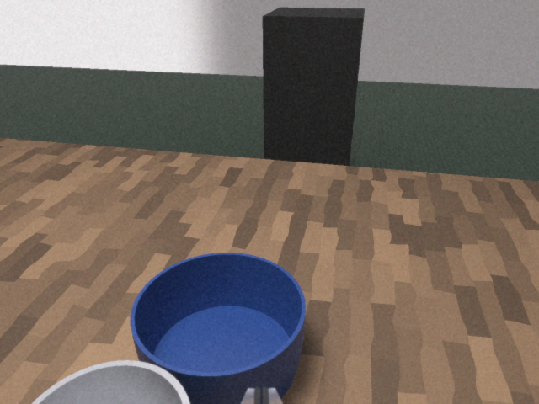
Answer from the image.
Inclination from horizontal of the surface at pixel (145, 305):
89°
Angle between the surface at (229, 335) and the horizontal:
0°
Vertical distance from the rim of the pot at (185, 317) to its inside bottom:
2.1 inches
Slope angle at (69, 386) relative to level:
89°
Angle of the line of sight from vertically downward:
61°
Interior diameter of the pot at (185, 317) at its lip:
4.6 inches
